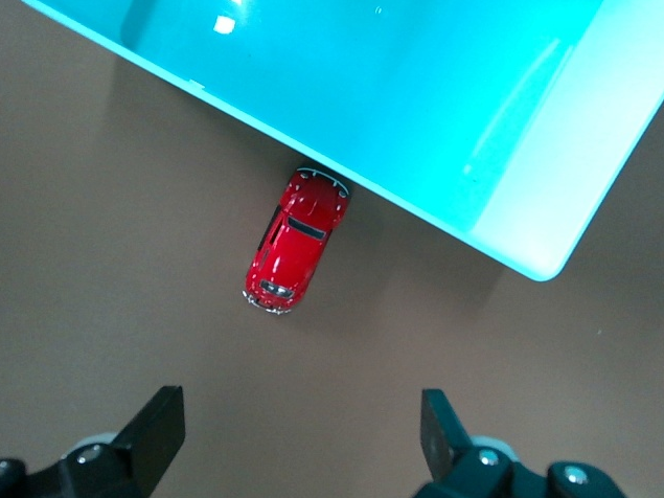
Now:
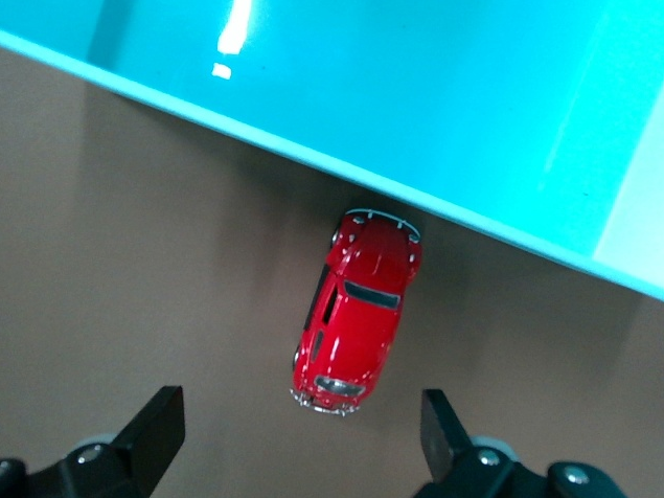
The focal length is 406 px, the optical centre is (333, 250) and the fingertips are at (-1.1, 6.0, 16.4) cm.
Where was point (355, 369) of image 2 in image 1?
[289, 280]
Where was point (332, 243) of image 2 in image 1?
[284, 189]
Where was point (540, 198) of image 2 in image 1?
[439, 181]
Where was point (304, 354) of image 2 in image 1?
[255, 266]
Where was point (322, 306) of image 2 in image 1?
[271, 233]
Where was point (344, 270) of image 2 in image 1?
[289, 209]
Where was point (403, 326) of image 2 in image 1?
[327, 255]
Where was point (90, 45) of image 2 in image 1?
[122, 25]
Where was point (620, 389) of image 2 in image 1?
[485, 327]
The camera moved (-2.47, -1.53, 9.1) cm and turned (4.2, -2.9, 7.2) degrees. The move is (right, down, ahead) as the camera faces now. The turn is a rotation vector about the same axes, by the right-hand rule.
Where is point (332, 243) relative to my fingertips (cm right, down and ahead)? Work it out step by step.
In image 1: (284, 189)
Lens distortion: small
Without the rotation = (284, 189) rotated by (-4.2, 2.9, -7.2) degrees = (300, 225)
Shift in x = 300 − 332 = -32 px
Pixels from centre = 300 − 333 = -33 px
Depth = (focal length × move right − pixels from centre × move ahead) / shift = (406 × (-2.47) − (-33) × 9.1) / (-32) = (-1002.82 − (-300.3)) / (-32) = -702.52 / (-32) = 22.0 cm
Right of the camera = (x − centre x) × depth / focal length = (332 − 333) × 22.0 / 406 = -0.1 cm
Down from the camera = (y − centre y) × depth / focal length = (243 − 250) × 22.0 / 406 = -0.4 cm
From the fingertips = (right, down, depth) − fingertips = (-0.1, -0.4, 22.0) − (-1.1, 6.0, 16.4) = (1.0, -6.4, 5.6) cm
Is that point where the fingertips would close? no
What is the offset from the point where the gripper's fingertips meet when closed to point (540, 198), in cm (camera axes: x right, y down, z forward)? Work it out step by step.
In image 1: (439, 181)
Lens distortion: small
Without the rotation = (439, 181) rotated by (-4.2, 2.9, -7.2) degrees = (452, 196)
Shift in x = 452 − 540 = -88 px
Pixels from centre = 452 − 333 = 119 px
Depth = (focal length × move right − pixels from centre × move ahead) / shift = (406 × (-2.47) − 119 × 9.1) / (-88) = (-1002.82 − 1082.9) / (-88) = -2085.72 / (-88) = 23.7 cm
Right of the camera = (x − centre x) × depth / focal length = (540 − 333) × 23.7 / 406 = 12.1 cm
Down from the camera = (y − centre y) × depth / focal length = (198 − 250) × 23.7 / 406 = -3.0 cm
From the fingertips = (right, down, depth) − fingertips = (12.1, -3.0, 23.7) − (-1.1, 6.0, 16.4) = (13.2, -9.0, 7.3) cm
Is that point where the fingertips would close? no
